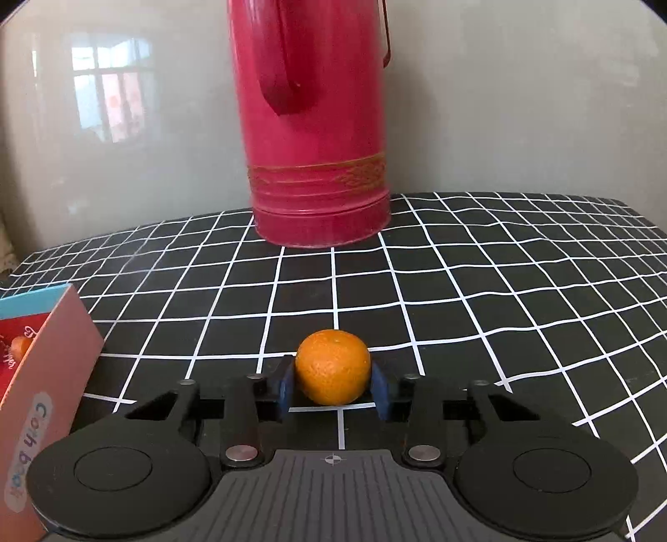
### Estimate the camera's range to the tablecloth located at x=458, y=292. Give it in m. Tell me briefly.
Maybe 0.216 m.

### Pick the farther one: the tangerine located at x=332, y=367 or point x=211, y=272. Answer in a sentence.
Point x=211, y=272 is deeper.

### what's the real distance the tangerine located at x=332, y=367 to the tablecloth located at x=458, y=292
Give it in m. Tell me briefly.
0.126 m or so.

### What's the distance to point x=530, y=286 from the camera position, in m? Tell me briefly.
Estimated at 0.214 m.

